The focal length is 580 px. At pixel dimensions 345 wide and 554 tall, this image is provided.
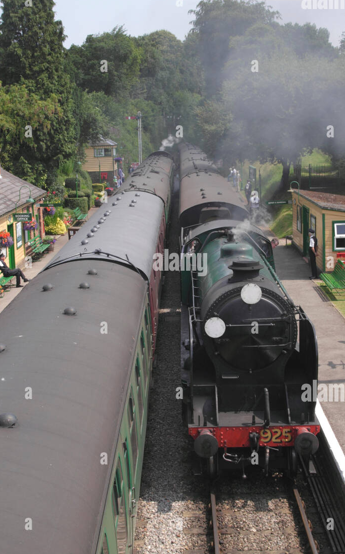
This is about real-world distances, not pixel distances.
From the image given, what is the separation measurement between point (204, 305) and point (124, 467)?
11.7 feet

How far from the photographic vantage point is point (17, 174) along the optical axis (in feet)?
102

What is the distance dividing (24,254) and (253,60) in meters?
17.9

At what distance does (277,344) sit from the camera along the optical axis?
8.48m

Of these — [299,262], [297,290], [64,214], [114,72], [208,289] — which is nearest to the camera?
[208,289]

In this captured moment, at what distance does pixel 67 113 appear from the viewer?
33.2 m

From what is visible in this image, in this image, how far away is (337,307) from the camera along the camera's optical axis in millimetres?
16833

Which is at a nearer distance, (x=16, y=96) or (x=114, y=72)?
(x=16, y=96)

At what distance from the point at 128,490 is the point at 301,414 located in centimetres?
345

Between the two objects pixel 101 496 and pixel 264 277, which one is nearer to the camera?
pixel 101 496

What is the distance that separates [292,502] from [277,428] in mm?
1220

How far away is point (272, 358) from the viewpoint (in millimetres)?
8580

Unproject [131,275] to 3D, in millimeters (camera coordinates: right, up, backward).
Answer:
(-678, 24, -9613)

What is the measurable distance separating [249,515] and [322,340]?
21.6 ft

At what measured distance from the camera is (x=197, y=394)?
9076 millimetres

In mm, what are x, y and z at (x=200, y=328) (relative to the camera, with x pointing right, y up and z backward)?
(443, -815, -9186)

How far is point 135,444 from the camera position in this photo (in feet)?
23.7

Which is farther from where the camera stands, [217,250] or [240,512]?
[217,250]

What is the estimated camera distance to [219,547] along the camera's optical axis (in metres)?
7.63

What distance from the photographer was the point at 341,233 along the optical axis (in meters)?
19.5

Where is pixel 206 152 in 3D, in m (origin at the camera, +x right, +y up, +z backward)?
(2.49, 9.08, -42.53)

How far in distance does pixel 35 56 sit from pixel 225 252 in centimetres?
3219

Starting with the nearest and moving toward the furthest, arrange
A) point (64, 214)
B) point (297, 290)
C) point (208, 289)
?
1. point (208, 289)
2. point (297, 290)
3. point (64, 214)
